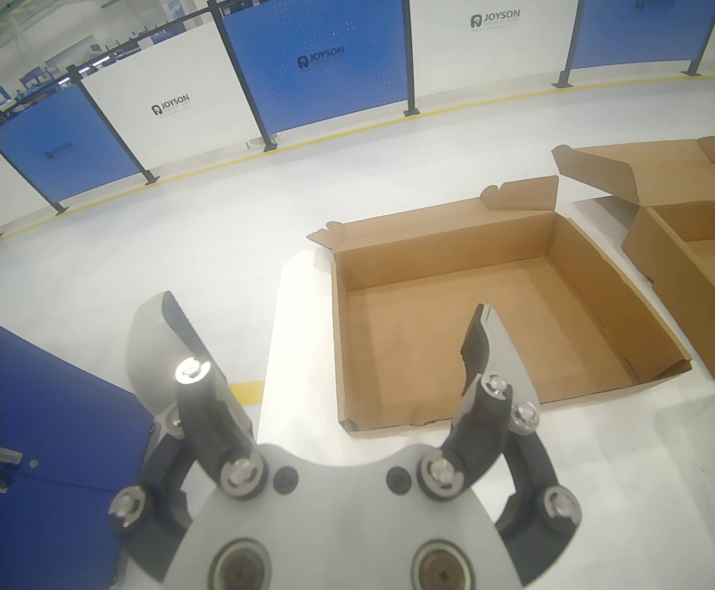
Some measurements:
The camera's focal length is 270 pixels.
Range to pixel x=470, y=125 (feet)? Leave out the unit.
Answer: 8
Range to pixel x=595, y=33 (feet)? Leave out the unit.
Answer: 7
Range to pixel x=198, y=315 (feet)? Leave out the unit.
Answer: 5
